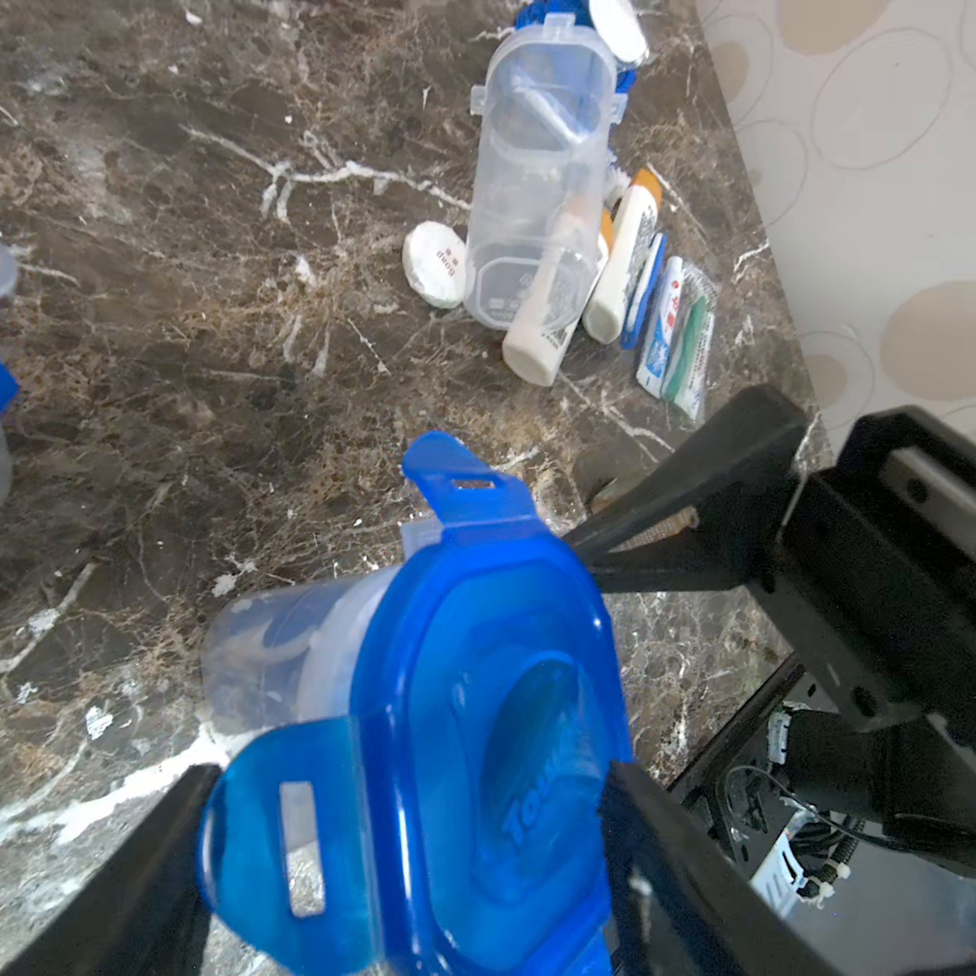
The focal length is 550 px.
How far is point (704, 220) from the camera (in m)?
0.496
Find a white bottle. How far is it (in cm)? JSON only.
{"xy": [616, 286], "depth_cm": 36.1}
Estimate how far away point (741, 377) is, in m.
0.488
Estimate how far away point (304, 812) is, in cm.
8.9
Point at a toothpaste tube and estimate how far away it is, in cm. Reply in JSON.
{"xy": [671, 286], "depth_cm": 41.5}
